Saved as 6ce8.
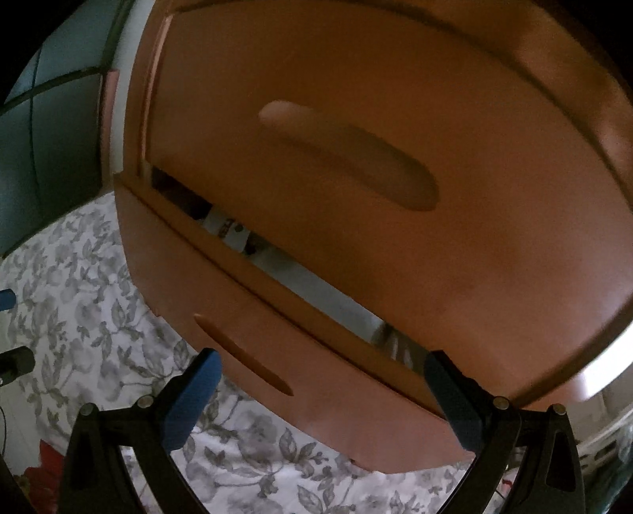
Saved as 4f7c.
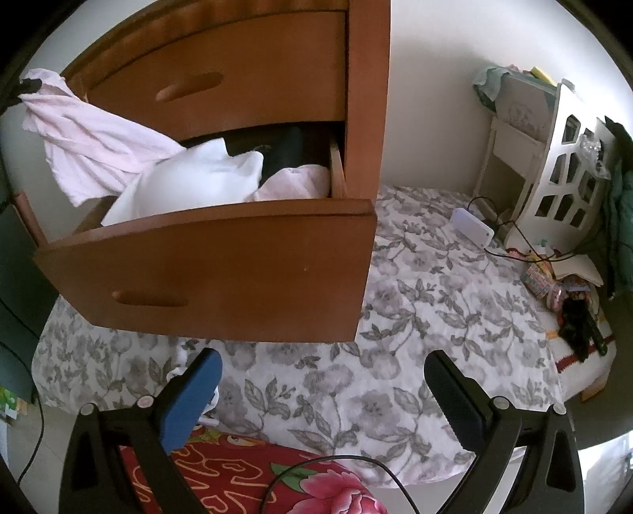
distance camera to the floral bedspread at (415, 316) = 14.8 in.
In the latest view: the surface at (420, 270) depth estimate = 17.4 in.
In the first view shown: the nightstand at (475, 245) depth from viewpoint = 3.6 in.
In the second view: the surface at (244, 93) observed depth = 8.3 in.
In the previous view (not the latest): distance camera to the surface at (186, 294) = 6.4 in.
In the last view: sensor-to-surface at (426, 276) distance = 16.9 in.
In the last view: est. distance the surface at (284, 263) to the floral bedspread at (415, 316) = 11.8 in.
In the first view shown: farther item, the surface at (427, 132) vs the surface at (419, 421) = The surface at (419, 421).
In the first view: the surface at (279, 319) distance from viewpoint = 4.7 in.
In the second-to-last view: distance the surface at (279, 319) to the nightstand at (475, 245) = 3.9 in.
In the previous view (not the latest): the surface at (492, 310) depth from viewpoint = 4.0 in.
